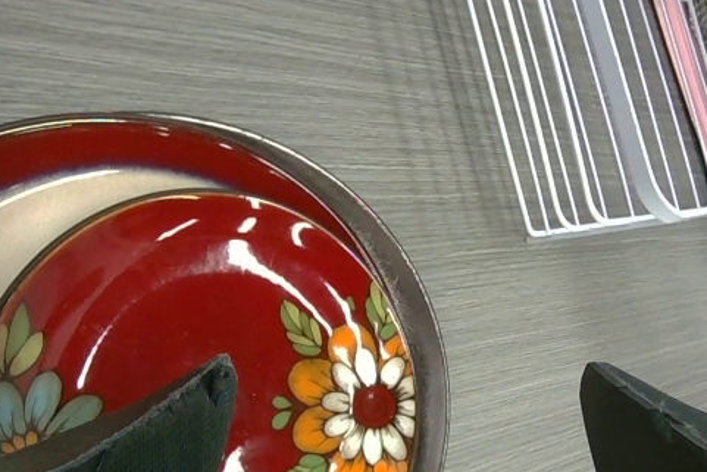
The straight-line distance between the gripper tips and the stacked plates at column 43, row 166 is 6 inches.
